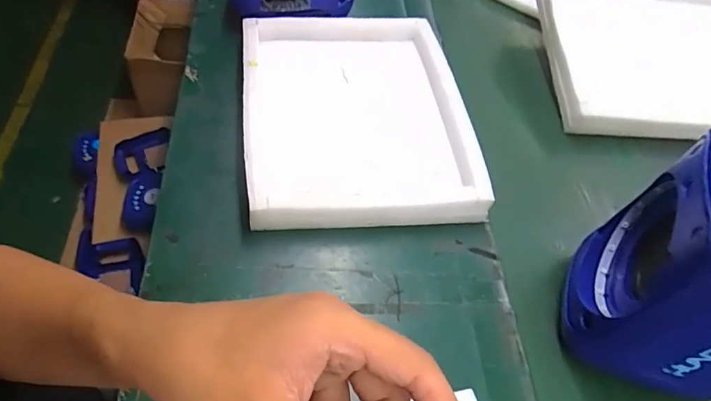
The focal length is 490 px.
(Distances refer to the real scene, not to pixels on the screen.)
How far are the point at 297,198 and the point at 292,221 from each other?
0.03 m

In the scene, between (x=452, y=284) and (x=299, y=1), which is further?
(x=299, y=1)

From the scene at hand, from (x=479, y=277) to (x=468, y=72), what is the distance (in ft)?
1.46

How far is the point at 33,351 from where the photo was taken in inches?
10.79

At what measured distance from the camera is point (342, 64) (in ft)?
2.41

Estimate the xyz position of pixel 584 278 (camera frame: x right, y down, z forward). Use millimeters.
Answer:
(247, 85, 554)

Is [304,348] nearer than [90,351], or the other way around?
[304,348]

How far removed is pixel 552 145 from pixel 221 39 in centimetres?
54.4

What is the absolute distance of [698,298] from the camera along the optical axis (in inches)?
15.77

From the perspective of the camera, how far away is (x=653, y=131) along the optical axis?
73.7 centimetres

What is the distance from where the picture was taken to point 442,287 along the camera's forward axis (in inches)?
21.80

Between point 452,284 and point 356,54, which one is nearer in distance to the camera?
point 452,284

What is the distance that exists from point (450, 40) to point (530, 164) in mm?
271

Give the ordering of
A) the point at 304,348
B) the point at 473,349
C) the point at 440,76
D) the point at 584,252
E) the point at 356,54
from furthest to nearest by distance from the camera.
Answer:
the point at 356,54
the point at 440,76
the point at 584,252
the point at 473,349
the point at 304,348

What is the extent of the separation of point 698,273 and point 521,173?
402mm

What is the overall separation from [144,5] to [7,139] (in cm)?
61.7

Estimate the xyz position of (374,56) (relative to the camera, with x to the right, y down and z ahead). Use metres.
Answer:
(0.027, -0.214, 0.745)

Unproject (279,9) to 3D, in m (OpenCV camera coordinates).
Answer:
(-0.116, -0.285, 0.738)

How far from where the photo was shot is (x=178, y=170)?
1.926 feet

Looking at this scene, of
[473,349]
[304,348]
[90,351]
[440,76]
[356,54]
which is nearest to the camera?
[304,348]

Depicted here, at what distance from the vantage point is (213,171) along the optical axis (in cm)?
59.5

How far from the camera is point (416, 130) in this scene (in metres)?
0.66

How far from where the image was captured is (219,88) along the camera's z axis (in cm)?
68.6
